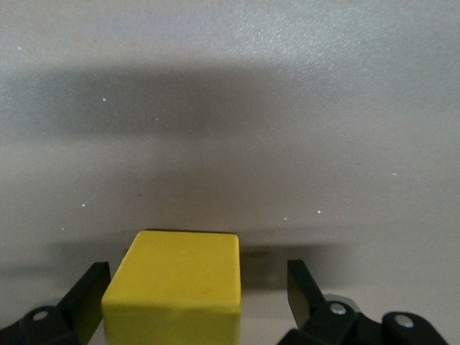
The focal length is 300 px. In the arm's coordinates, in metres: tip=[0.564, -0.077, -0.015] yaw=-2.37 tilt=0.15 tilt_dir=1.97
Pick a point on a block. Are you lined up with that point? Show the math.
Block: at (175, 283)
Where the gripper would land: (199, 268)
Error right in the image ≈ -0.005 m
Error up in the image ≈ 0.023 m (as if seen from straight overhead; perspective puts the point's pixel below the landing spot)
Image right, in the arm's axes = (cos(yaw), sin(yaw)) = (cos(-2.37), sin(-2.37)) = (-0.717, -0.697)
Image up, in the arm's axes = (-sin(yaw), cos(yaw)) = (0.697, -0.717)
Move = error right * image right + error up * image up = -0.005 * (-0.717, -0.697) + 0.023 * (0.697, -0.717) = (0.020, -0.013) m
Target = tip + move = (0.564, -0.077) + (0.020, -0.013) = (0.584, -0.090) m
Distance to move = sqrt(0.020^2 + (-0.013)^2) = 0.024 m
Lined up (within 0.02 m)? 0.024 >= 0.02, so no
